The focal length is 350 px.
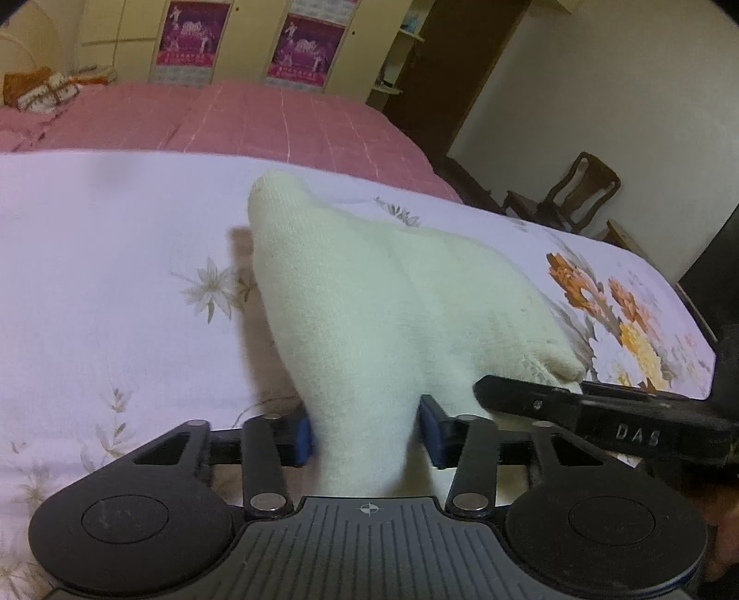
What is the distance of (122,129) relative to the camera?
2.586 feet

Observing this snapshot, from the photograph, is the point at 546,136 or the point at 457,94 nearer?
the point at 546,136

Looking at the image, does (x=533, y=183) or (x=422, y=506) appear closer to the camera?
(x=422, y=506)

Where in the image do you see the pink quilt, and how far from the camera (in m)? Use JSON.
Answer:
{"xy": [231, 120], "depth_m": 0.941}

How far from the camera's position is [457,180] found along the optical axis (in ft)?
9.687

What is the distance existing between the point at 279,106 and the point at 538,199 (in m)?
2.066

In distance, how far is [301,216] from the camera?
0.523 ft

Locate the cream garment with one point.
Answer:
(369,295)

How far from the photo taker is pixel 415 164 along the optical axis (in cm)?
120.7

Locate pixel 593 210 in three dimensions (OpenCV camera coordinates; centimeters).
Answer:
(147.9, -72.5, 185.9)

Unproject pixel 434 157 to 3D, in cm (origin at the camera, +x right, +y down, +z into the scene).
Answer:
(62.7, -158.6, 306.3)

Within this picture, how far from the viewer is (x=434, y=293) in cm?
19.0

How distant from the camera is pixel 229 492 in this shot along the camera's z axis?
0.115m

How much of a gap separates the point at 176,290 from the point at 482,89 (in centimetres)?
365.0

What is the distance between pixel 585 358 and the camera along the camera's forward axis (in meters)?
0.294

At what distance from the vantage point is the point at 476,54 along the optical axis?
232.0cm

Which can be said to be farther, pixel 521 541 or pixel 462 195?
pixel 462 195

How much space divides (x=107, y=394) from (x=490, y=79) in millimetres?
3700

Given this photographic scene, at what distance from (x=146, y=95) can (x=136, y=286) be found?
5.130ft
